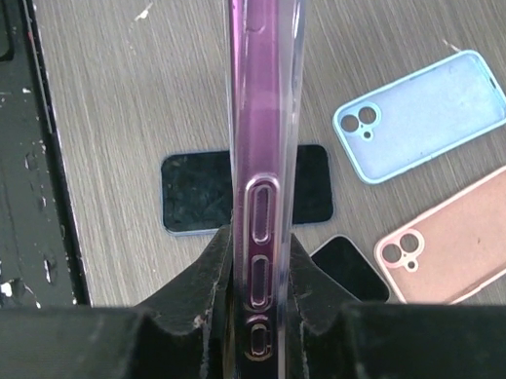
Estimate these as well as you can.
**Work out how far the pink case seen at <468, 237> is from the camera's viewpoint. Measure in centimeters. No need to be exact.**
36 cm.

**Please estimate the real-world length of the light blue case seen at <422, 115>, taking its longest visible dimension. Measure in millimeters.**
156 mm.

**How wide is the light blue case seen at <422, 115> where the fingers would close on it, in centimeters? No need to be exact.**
8 cm.

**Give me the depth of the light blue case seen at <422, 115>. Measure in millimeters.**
379 mm.

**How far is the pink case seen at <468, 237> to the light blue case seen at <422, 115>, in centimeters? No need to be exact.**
11 cm.

